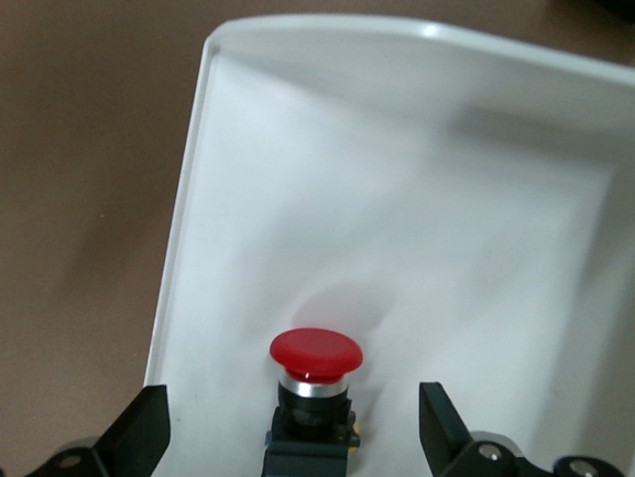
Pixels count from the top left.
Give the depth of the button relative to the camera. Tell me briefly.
Approximately 16.7 cm.
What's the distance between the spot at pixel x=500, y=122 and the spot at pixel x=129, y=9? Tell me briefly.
Roughly 28.8 cm in a straight line.
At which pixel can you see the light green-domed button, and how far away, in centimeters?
No light green-domed button in view, so I can't say.
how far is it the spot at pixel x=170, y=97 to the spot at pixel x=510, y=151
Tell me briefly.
Best guess: 25.4 cm.
